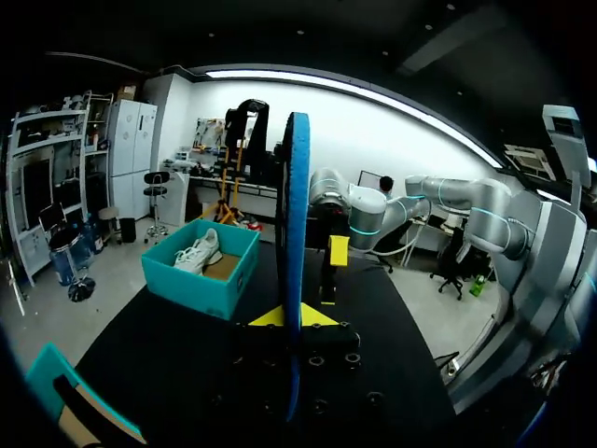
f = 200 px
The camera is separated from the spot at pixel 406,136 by 2.75 metres.
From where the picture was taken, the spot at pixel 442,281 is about 2.52 metres away.
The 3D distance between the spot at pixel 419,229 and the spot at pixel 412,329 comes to 2.71 metres.
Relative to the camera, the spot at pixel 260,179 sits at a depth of 2.73 metres.
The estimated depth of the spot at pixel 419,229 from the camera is 2.76 metres.
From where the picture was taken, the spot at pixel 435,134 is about 2.66 metres away.
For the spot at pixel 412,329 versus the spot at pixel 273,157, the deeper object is the spot at pixel 273,157.
